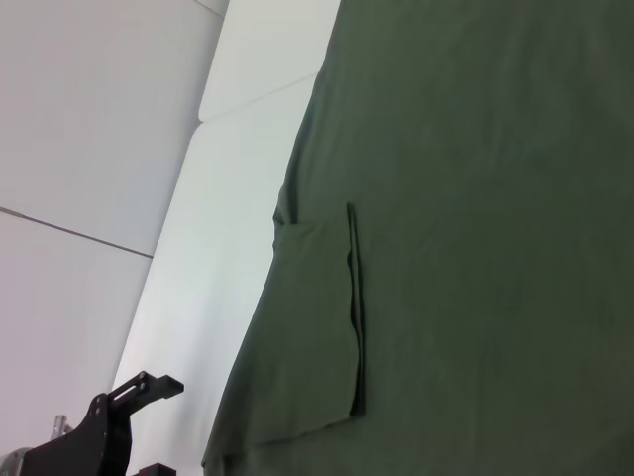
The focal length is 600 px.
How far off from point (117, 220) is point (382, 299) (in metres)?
0.531

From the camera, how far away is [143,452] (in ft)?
2.261

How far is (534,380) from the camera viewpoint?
319 millimetres

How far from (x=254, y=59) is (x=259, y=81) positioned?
53mm

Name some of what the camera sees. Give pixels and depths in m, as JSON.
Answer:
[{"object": "shirt", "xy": [475, 198], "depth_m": 0.391}]

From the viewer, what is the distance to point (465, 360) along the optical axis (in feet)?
1.179

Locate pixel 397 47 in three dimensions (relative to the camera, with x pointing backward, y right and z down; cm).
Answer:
(-51.8, 6.4, -16.5)

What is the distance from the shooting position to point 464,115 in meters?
0.425

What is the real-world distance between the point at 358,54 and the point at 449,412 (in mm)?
349

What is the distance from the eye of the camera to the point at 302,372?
47.9 centimetres

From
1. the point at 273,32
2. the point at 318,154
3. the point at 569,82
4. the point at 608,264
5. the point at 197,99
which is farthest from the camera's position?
the point at 197,99

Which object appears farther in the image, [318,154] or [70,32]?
[70,32]

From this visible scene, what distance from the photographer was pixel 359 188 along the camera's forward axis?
19.64 inches

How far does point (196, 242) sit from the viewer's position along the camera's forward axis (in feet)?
2.478

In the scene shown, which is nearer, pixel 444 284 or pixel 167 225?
pixel 444 284

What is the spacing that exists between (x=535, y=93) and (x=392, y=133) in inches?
5.17

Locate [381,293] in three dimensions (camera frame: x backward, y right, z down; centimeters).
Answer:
(-43.6, 4.3, 3.9)

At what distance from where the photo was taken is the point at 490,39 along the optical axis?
1.402 ft
